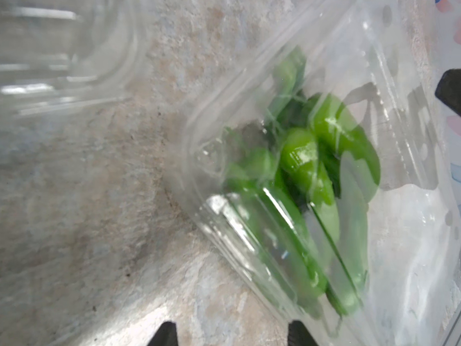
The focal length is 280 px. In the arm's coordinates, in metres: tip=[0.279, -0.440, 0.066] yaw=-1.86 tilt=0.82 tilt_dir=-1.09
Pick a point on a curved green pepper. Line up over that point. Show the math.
Curved green pepper: pixel (306, 159)
Spot straight below the gripper: (173, 292)
Gap right in the picture ≈ 0.048 m
Gap up in the picture ≈ 0.059 m
Picture right, in the arm's axes = (cos(yaw), sin(yaw)) = (cos(-1.86), sin(-1.86)) = (-0.285, -0.958)
Picture up, in the arm's axes = (-sin(yaw), cos(yaw)) = (0.958, -0.285)
Move = gap right * picture right + gap up * picture up = 0.048 * (-0.285, -0.958) + 0.059 * (0.958, -0.285) = (0.043, -0.063) m
Target = tip + move = (0.279, -0.440) + (0.043, -0.063) = (0.322, -0.503) m
Length of the move = sqrt(0.043^2 + (-0.063)^2) = 0.076 m
Lined up to begin with (within 0.02 m)? 0.076 >= 0.02, so no
